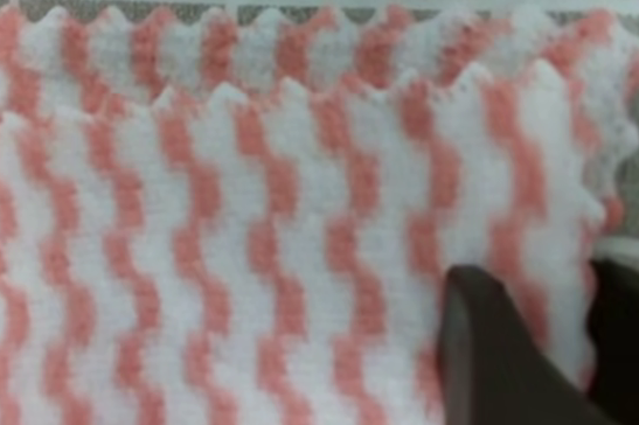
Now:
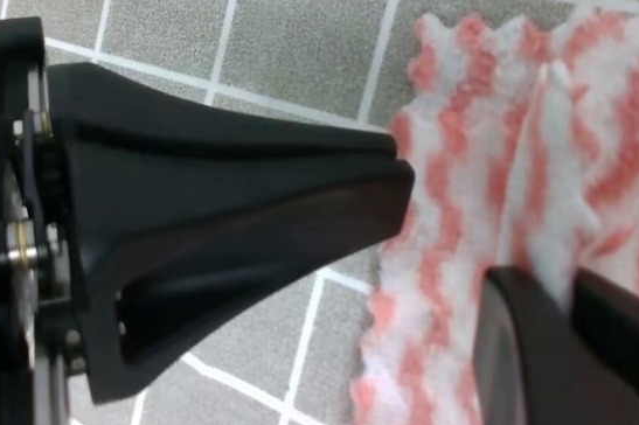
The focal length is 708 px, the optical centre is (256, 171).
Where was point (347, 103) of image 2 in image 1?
out of view
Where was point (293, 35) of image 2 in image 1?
out of view
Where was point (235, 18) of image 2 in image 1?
out of view
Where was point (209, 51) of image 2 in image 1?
out of view
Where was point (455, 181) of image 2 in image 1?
out of view
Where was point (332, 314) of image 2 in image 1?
out of view
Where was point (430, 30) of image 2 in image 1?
out of view
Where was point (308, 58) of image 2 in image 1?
out of view
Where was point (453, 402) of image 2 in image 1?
out of view
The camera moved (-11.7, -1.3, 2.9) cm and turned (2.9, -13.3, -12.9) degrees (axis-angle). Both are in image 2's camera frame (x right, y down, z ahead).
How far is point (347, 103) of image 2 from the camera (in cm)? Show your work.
Same point in image 1: out of view, so can't triangulate
Depth by eye ≈ 17.9 cm
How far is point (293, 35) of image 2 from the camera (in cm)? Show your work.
Same point in image 1: out of view, so can't triangulate
Depth by eye ≈ 18.7 cm
